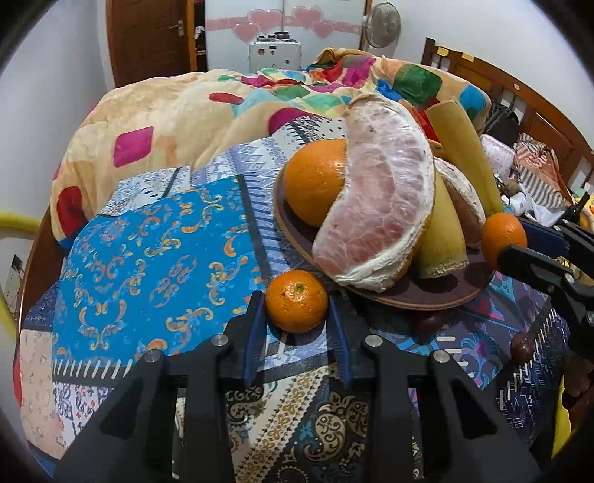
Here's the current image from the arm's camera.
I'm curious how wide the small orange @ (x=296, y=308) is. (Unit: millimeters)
About 31 mm
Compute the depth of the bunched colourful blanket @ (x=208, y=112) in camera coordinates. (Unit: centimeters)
About 36.9 cm
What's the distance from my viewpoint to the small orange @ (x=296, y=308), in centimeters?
About 10.4 cm
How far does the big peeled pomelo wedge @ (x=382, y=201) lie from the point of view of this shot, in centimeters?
About 10.2 cm
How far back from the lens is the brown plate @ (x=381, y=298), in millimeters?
About 108 mm
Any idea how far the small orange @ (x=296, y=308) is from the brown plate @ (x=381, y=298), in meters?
About 0.044 m
